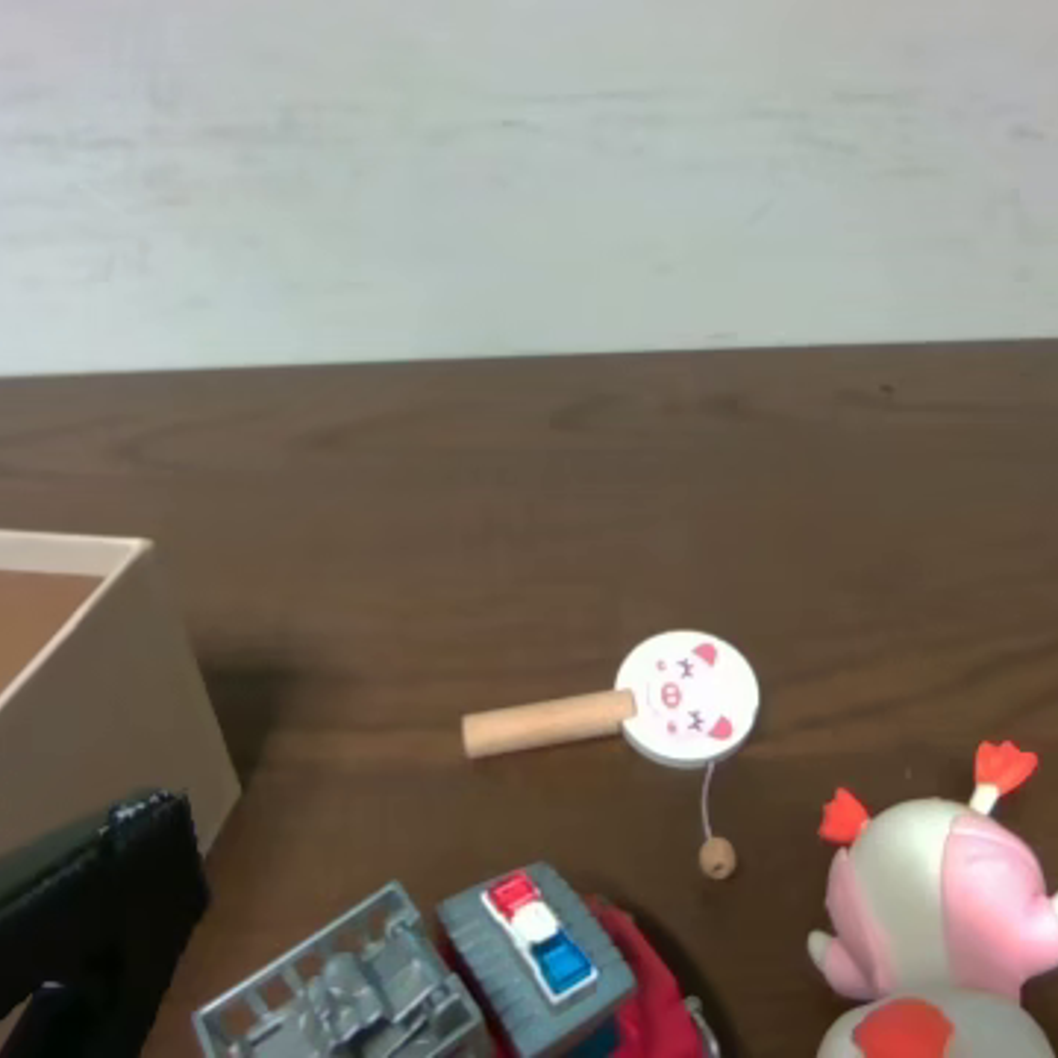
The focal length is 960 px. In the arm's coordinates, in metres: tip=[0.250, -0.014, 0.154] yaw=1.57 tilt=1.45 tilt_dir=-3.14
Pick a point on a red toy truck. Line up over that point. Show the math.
Red toy truck: pixel (498, 971)
Where the gripper would land: below the image
Offset right in the image ≈ -0.033 m
Offset up in the image ≈ 0.052 m
Image right, in the arm's axes = (cos(yaw), sin(yaw)) = (cos(1.57), sin(1.57)) = (0.001, 1.000)
Image up, in the arm's axes = (-sin(yaw), cos(yaw)) = (-1.000, 0.001)
Move = offset right × image right + offset up × image up = -0.033 × (0.001, 1.000) + 0.052 × (-1.000, 0.001) = (-0.052, -0.033) m
New position = tip + move = (0.250, -0.014) + (-0.052, -0.033) = (0.198, -0.047) m
Length of the move = √((-0.052)² + (-0.033)²) = 0.062 m
Already lined up (within 0.02 m)? 0.062 ≥ 0.02, so no
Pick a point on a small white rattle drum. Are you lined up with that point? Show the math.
Small white rattle drum: pixel (650, 706)
Where the gripper would land: below the image
Offset right in the image ≈ -0.004 m
Offset up in the image ≈ 0.184 m
Image right, in the arm's axes = (cos(yaw), sin(yaw)) = (cos(1.57), sin(1.57)) = (0.001, 1.000)
Image up, in the arm's axes = (-sin(yaw), cos(yaw)) = (-1.000, 0.001)
Move = offset right × image right + offset up × image up = -0.004 × (0.001, 1.000) + 0.184 × (-1.000, 0.001) = (-0.184, -0.004) m
New position = tip + move = (0.250, -0.014) + (-0.184, -0.004) = (0.066, -0.018) m
Length of the move = √((-0.184)² + (-0.004)²) = 0.184 m
Lined up (within 0.02 m)? 0.184 ≥ 0.02, so no
